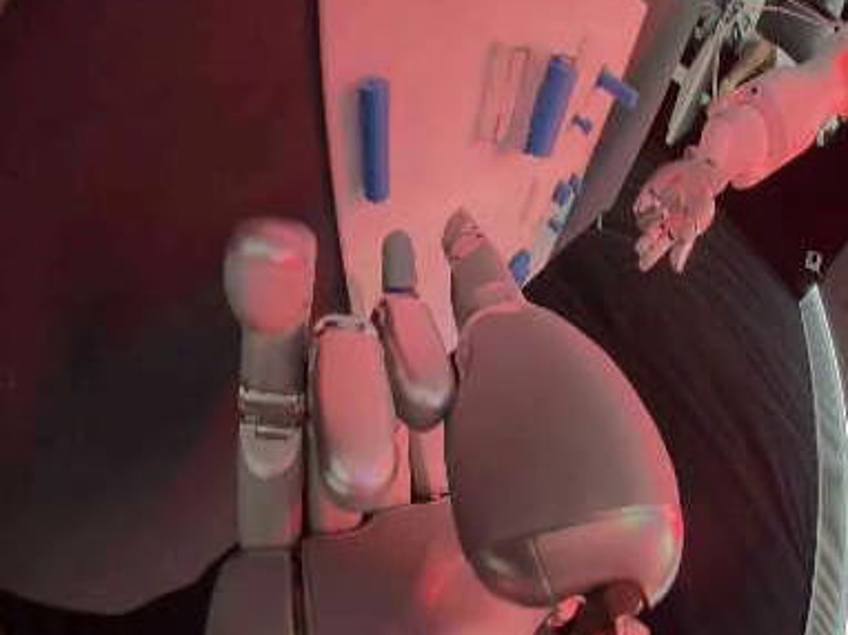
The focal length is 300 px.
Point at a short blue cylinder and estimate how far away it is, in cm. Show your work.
Position in the image: (374, 98)
Endpoints: (375, 78), (375, 200)
Size in the image = 200 - 78 = 122 px
Physical size ≈ 4.9 cm
Depth = focal length · physical size / size in the image = 300 · 4.9 / 122 = 12.0 cm
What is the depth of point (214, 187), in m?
0.094
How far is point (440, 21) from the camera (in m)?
0.122
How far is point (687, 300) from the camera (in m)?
1.129
